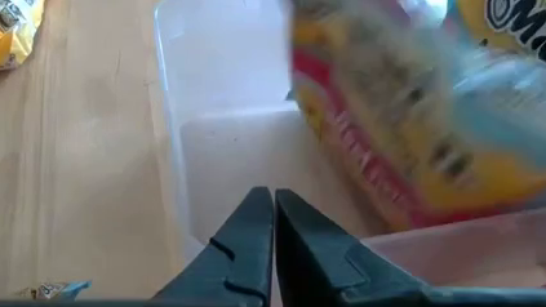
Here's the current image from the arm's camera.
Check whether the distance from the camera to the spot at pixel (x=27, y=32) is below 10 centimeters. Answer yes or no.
No
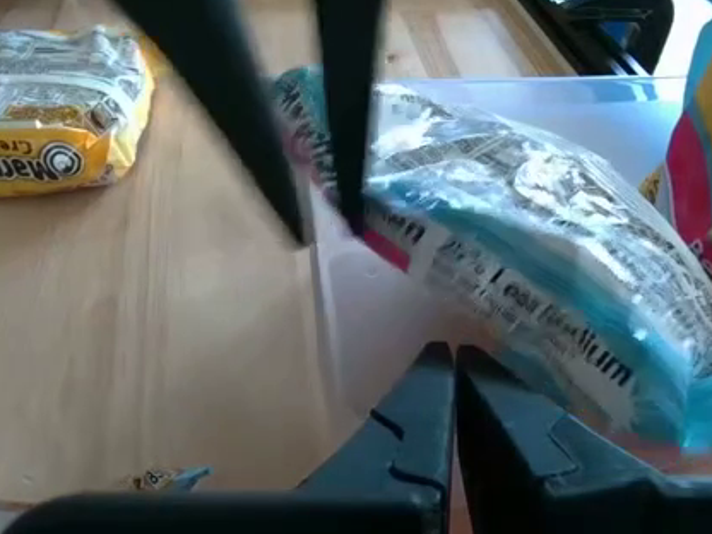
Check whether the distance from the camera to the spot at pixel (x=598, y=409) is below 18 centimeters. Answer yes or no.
Yes
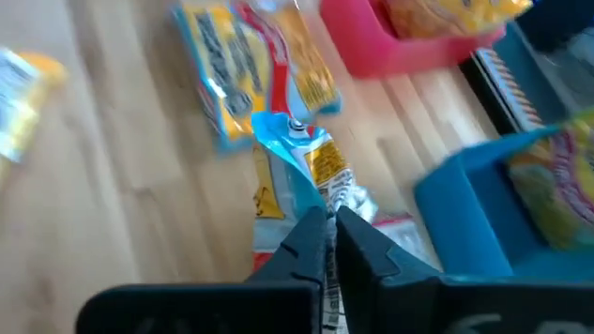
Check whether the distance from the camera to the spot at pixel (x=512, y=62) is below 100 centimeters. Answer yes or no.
No
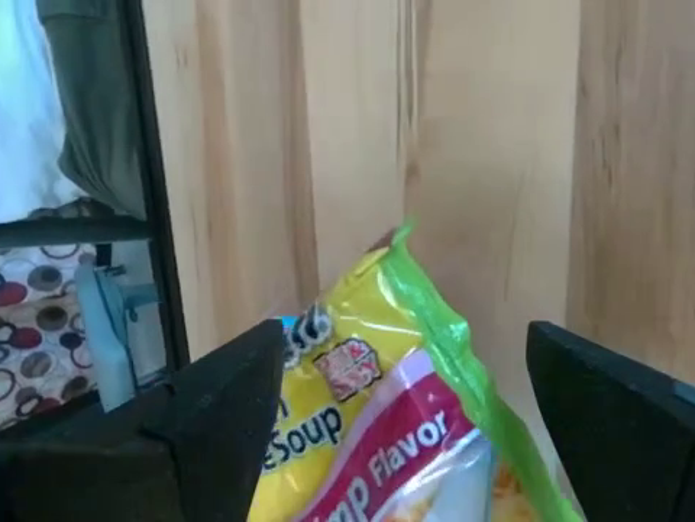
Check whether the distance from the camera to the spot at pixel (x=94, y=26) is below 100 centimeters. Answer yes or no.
Yes
